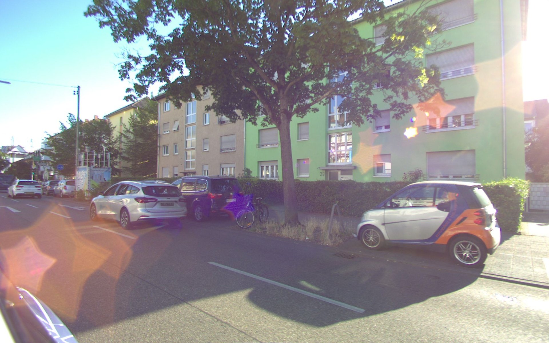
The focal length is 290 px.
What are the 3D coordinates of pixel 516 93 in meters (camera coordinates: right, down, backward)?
(11.76, -3.57, -13.64)

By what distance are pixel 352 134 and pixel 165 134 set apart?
2577 centimetres

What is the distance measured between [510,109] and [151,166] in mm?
36423

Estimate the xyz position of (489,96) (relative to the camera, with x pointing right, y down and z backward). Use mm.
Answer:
(10990, -3614, -14315)

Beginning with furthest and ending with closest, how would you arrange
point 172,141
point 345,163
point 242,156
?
1. point 172,141
2. point 242,156
3. point 345,163

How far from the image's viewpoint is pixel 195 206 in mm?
8765

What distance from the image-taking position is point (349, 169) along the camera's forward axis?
19297 millimetres

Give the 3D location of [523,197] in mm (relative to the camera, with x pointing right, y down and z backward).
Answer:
(7325, 752, -8261)

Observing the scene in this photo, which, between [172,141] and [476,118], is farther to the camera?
[172,141]

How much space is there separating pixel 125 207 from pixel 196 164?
910 inches

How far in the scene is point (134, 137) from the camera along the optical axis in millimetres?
35567

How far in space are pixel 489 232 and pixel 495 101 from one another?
12.4 m

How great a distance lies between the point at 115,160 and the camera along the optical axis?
140 feet

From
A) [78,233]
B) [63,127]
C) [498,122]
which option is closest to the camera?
[78,233]

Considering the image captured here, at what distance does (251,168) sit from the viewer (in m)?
25.3

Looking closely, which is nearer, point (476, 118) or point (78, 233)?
point (78, 233)

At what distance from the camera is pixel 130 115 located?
43.2m

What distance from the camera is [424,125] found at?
1623cm

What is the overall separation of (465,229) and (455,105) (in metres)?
12.9

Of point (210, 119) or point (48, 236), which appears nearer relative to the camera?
point (48, 236)

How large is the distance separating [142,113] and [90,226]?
37155mm

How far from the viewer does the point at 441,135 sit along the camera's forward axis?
15.6m

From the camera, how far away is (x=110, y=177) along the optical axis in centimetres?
2104
